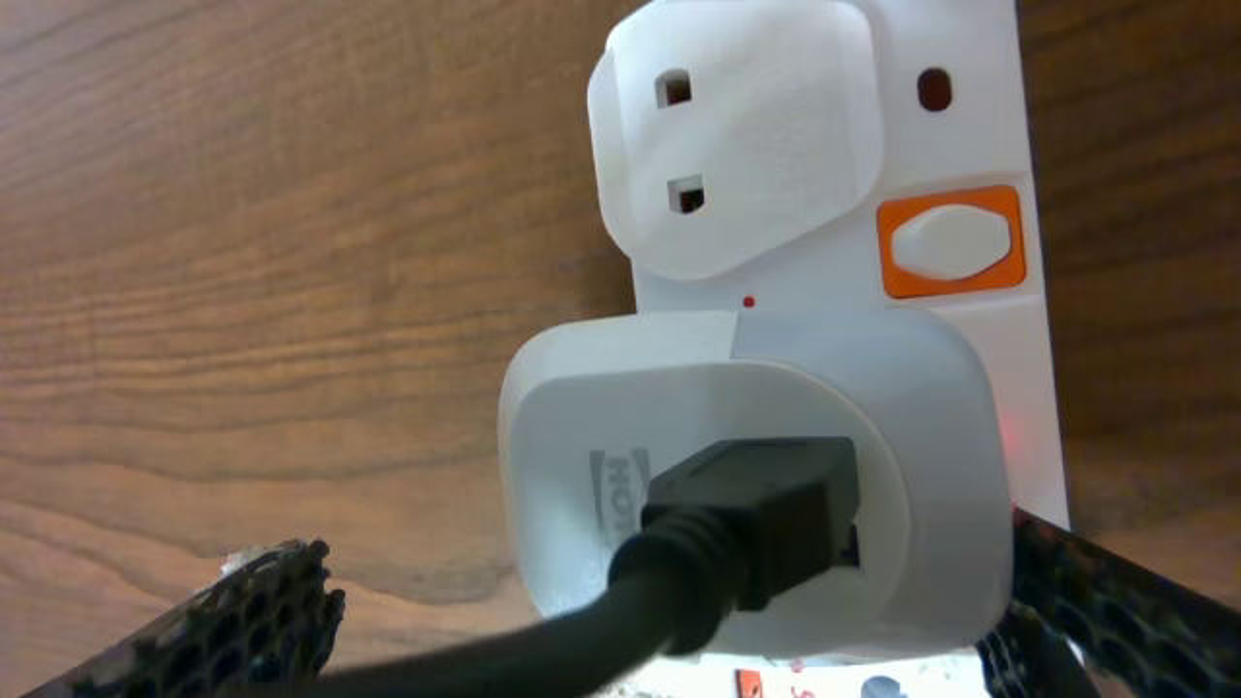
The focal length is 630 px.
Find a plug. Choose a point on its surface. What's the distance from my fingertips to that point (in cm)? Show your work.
Where the fingertips would meet: pixel (613, 577), depth ≈ 9.5 cm
Plug: pixel (733, 84), depth ≈ 10.1 cm
Forward = object depth - fingertip depth = 10.1 - 9.5 = 0.6 cm
Right of the fingertips ≈ 1.9 cm
Down from the fingertips ≈ -7.7 cm
Total distance = sqrt(forward^2 + right^2 + down^2) = sqrt(0.6^2 + 1.9^2 + (-7.7)^2) = 8.0 cm
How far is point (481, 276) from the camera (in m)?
0.159
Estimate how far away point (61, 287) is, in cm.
23.4
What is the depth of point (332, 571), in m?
0.188
